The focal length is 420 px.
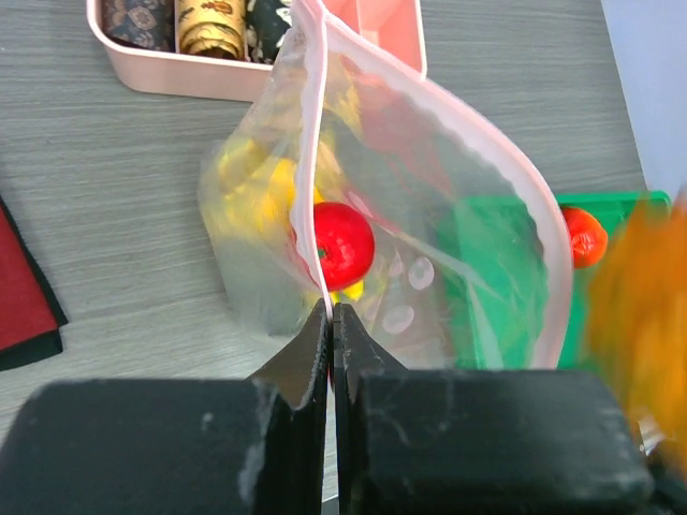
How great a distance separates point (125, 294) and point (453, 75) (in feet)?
1.556

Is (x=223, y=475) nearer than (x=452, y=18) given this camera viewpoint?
Yes

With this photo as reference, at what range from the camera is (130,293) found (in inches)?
15.06

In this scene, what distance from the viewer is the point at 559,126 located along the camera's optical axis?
2.021 ft

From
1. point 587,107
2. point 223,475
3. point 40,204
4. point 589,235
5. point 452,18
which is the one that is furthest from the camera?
point 587,107

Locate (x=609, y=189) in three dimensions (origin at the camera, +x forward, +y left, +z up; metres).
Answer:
(0.637, -0.403, 0.108)

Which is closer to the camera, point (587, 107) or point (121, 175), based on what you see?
point (121, 175)

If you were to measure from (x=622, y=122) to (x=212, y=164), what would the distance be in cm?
64.4

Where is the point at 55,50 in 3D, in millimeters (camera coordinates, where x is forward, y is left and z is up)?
(386, 268, 194)

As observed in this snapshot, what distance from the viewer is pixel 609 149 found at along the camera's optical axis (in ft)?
2.132

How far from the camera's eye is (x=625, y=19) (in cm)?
68.6

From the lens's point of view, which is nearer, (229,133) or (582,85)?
(229,133)

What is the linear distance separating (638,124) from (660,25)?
0.147m

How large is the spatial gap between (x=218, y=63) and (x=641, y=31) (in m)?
0.691

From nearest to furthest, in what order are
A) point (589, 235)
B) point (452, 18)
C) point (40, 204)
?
point (40, 204), point (589, 235), point (452, 18)

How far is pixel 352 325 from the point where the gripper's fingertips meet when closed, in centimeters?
3.0

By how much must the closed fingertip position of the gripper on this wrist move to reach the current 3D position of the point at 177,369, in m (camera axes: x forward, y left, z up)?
(0.240, 0.151, -0.084)

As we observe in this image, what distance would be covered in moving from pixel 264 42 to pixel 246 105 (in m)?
0.089

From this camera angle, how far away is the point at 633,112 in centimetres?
68.8

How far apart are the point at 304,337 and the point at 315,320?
0.016m

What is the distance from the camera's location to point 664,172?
2.187ft

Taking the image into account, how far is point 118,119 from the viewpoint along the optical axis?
1.306ft

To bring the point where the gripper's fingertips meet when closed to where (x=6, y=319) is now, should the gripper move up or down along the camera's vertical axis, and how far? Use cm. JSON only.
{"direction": "down", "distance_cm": 2.8}

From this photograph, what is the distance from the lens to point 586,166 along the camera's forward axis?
2.052ft

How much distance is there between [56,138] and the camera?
0.377 metres

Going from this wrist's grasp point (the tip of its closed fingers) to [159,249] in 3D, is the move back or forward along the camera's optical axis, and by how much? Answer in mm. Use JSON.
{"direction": "forward", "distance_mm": 247}

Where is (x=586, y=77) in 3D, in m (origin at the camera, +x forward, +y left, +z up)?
(0.653, -0.379, 0.285)
